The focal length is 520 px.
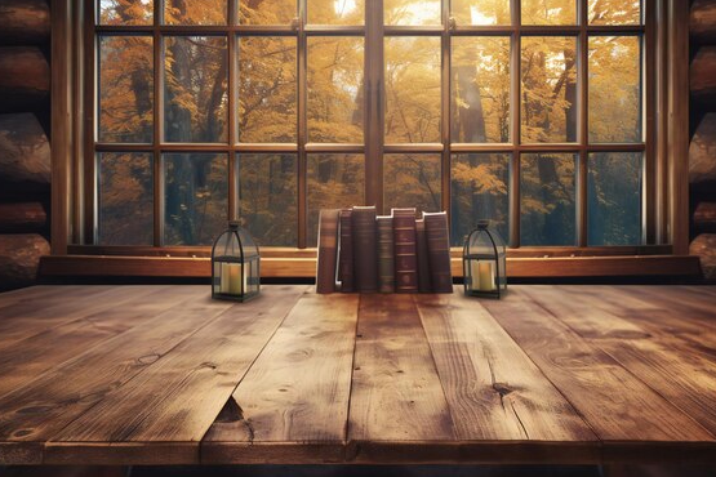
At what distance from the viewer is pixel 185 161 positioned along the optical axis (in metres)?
2.32

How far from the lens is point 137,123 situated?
7.63 feet

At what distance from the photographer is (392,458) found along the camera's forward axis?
0.64m

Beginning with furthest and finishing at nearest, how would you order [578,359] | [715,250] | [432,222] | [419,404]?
[715,250]
[432,222]
[578,359]
[419,404]

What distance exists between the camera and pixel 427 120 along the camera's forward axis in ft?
7.60

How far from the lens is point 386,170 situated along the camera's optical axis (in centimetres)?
227

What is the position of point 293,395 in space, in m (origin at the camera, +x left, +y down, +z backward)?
(0.10, 0.24, -0.80)

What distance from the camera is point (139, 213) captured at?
7.69ft

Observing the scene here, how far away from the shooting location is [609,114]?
2.28 meters

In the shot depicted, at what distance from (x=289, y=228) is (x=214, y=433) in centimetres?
176

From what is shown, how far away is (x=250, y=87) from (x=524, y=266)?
1418 mm

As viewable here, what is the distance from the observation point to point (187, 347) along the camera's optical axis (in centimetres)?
109

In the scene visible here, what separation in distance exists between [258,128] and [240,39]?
396mm

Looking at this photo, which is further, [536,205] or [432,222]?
[536,205]

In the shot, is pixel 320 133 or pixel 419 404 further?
pixel 320 133

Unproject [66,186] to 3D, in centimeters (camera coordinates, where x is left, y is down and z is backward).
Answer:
(122, -22, -219)

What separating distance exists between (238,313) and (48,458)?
2.63 ft

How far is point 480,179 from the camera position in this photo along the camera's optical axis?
2.29 meters

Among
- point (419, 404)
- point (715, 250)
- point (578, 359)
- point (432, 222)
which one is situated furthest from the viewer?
point (715, 250)

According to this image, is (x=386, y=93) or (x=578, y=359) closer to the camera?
(x=578, y=359)

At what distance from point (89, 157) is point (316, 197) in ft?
3.27

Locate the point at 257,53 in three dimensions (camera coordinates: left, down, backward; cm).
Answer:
(45, -82, -229)

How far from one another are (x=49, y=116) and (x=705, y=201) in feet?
9.19
